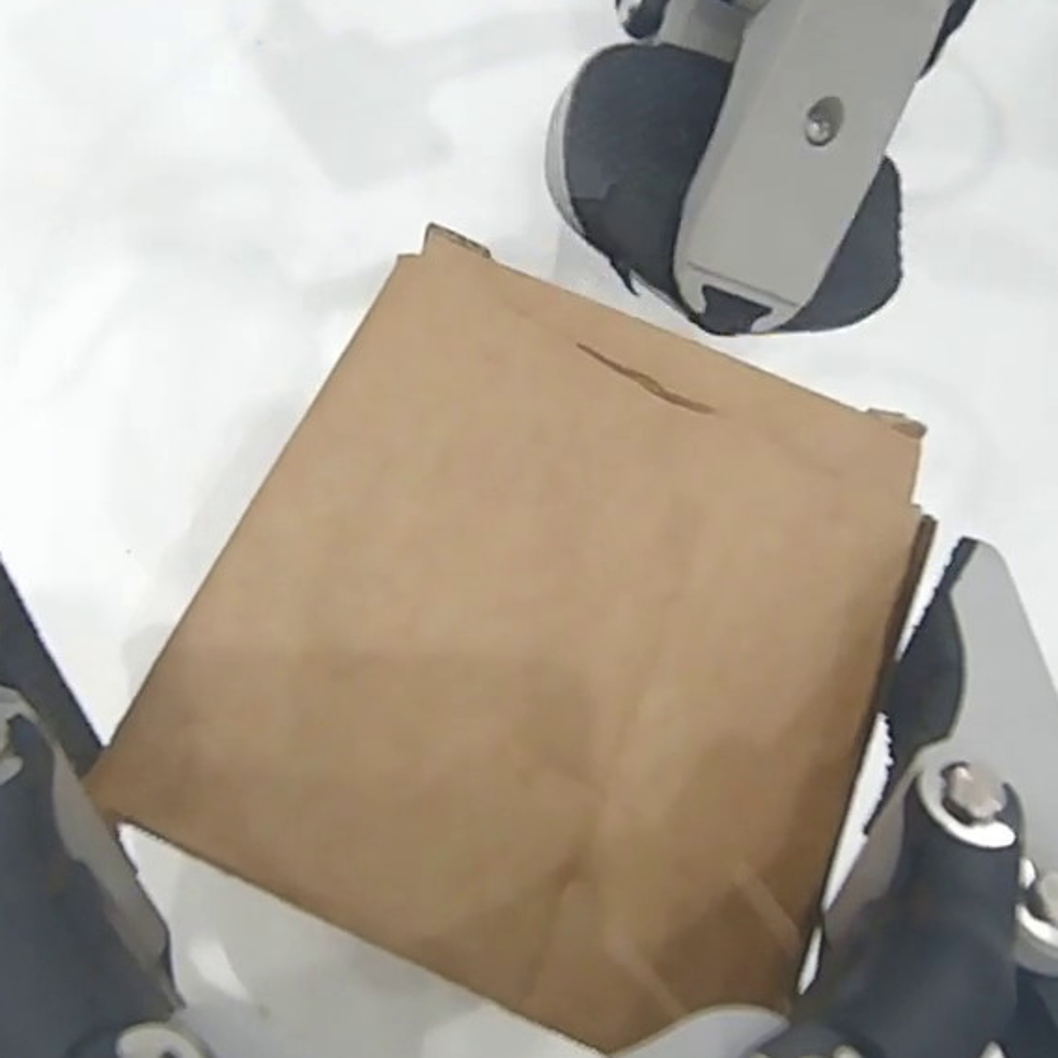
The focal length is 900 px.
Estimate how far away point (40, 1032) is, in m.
0.06
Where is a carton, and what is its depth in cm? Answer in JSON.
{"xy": [545, 695], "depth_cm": 10.3}
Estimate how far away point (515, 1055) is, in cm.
15.8
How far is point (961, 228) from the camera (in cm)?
25.7
